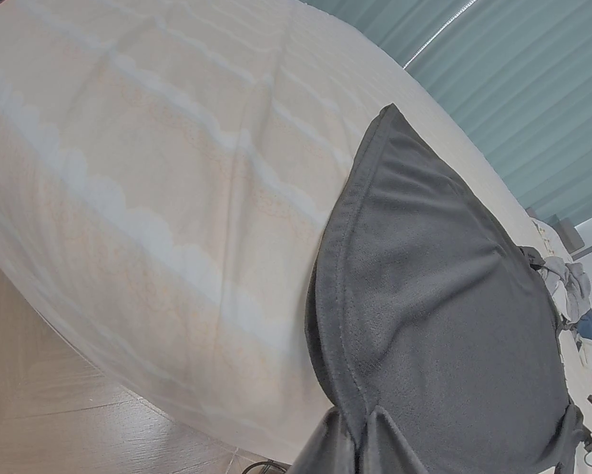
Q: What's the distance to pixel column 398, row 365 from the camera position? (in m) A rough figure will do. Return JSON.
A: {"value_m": 0.11}
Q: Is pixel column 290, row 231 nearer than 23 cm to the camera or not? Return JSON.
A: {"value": true}
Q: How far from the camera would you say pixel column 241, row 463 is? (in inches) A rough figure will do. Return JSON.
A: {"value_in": 14}
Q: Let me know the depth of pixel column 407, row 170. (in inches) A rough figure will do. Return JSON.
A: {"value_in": 10}
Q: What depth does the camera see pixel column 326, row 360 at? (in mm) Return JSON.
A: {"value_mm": 93}
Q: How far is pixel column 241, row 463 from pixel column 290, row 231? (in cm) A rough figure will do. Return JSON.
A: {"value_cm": 47}
